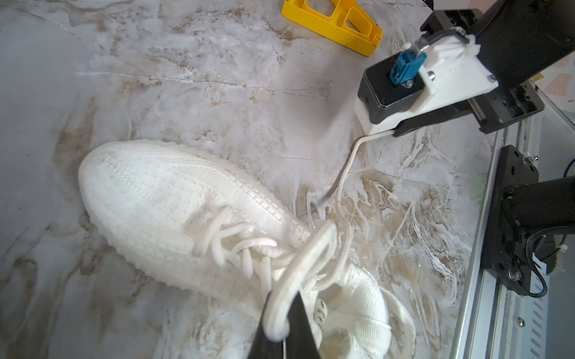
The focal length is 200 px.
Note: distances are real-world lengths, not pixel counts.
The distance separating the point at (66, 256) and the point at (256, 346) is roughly 15.0 cm.
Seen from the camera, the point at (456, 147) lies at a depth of 29.6 cm.
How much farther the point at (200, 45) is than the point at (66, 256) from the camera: 6.9 cm.
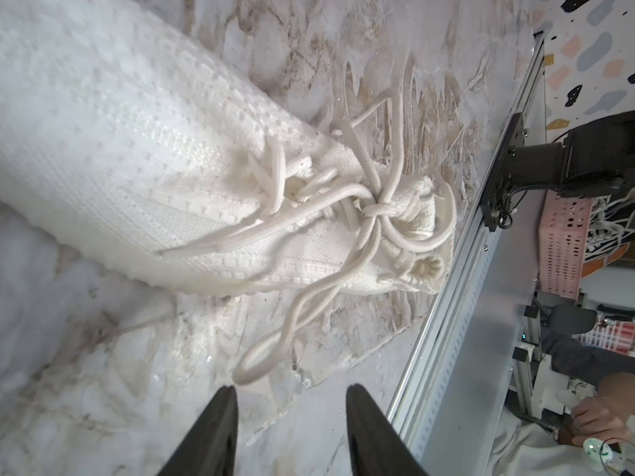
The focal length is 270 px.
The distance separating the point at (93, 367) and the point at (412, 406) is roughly 32.5 cm.
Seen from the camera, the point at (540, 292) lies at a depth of 89.2 cm.
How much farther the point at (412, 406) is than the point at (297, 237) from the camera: 20.8 cm.
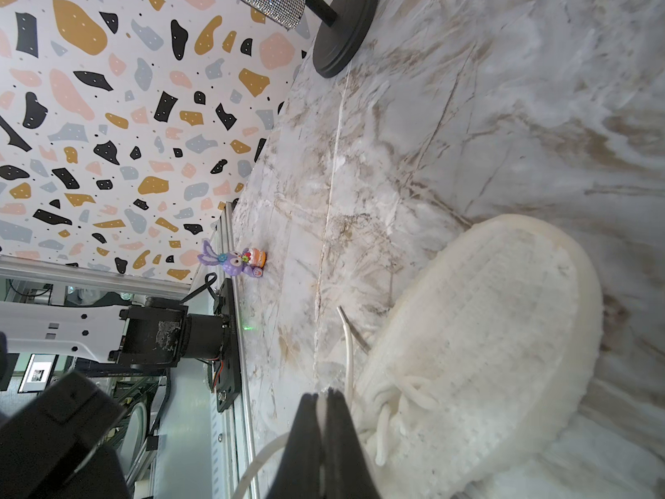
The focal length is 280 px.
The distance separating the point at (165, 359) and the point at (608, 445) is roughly 43.1 cm.
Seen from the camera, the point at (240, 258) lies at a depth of 40.2 cm.
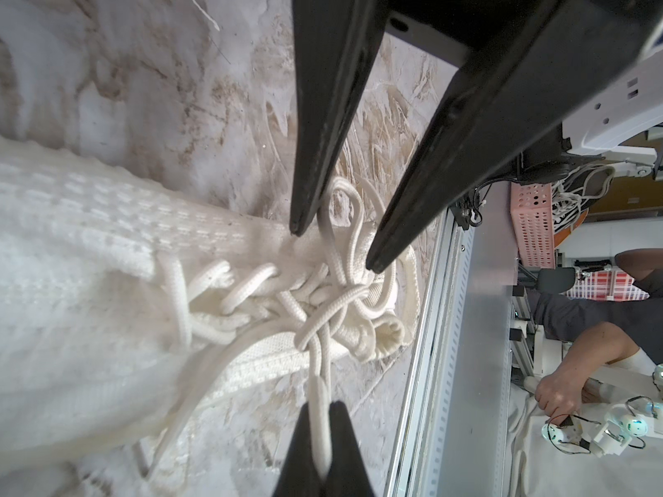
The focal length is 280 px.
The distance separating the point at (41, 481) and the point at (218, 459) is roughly 6.7 cm.
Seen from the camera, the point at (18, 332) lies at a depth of 6.2 cm.
